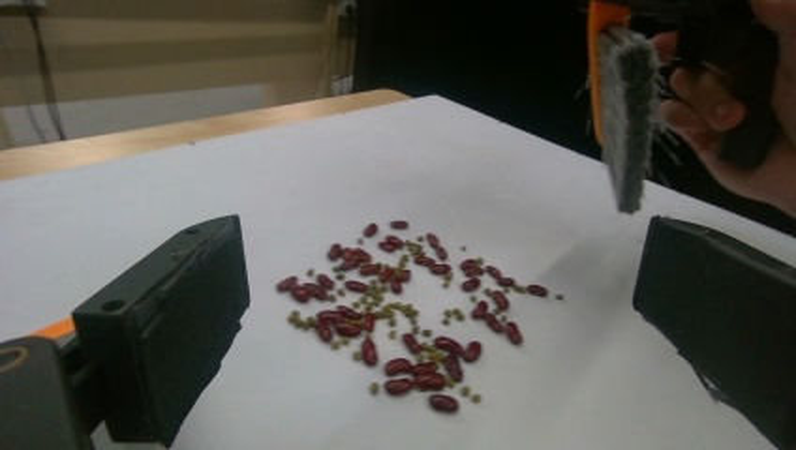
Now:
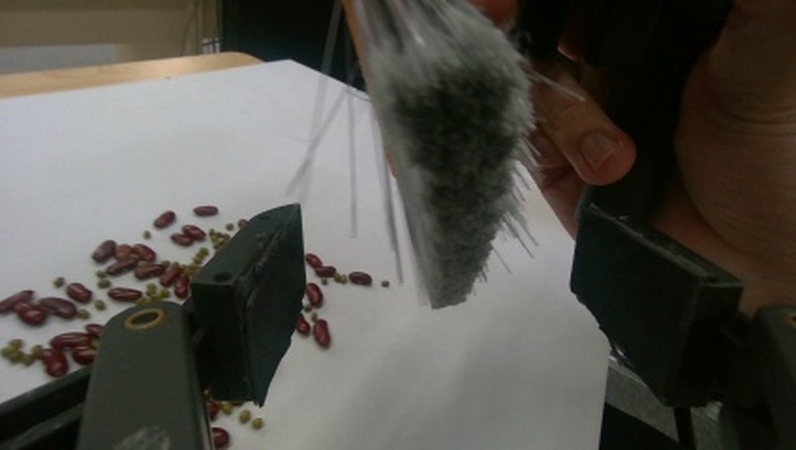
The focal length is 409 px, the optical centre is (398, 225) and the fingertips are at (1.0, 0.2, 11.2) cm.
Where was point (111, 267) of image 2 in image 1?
[342, 264]
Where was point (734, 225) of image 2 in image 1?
out of view
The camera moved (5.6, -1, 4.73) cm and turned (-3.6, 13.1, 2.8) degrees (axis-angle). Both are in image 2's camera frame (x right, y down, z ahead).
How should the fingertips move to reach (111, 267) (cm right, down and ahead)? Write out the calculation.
Match in image 1: (342, 264)
Lens distortion: small
Corrected for the turn = (342, 264) rotated by (3.6, -13.1, -2.8) degrees = (244, 245)
Parallax in x = 244 − 111 = 133 px
Pixels from centre = 244 − 398 = -154 px
Depth = (focal length × move right − pixels from centre × move ahead) / parallax = (409 × 5.6 − (-154) × 4.73) / 133 = (2290.4 − (-728.42)) / 133 = 3018.82 / 133 = 22.7 cm
Right of the camera ≈ -16.1 cm
Down from the camera ≈ 2.4 cm
From the fingertips = (right, down, depth) − fingertips = (-16.1, 2.4, 22.7) − (1.0, 0.2, 11.2) = (-17.1, 2.2, 11.5) cm
Would the fingertips close on that exact spot? no
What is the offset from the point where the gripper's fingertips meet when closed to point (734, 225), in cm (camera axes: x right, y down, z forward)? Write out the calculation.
Match in image 1: out of view, so can't triangulate
Estimated depth ≈ 12.2 cm
Right of the camera ≈ 10.2 cm
Down from the camera ≈ 0.0 cm
From the fingertips = (right, down, depth) − fingertips = (10.2, 0.0, 12.2) − (1.0, 0.2, 11.2) = (9.2, -0.2, 1.0) cm
Would the fingertips close on that exact spot? no
